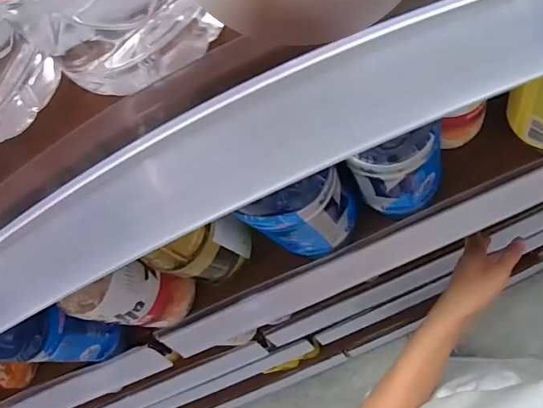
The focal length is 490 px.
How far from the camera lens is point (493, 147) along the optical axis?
0.51 metres

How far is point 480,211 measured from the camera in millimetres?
384

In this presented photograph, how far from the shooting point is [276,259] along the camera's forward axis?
0.41 meters

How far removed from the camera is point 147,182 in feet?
0.53

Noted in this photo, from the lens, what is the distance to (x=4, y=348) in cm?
32.2

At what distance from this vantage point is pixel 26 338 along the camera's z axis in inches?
12.81
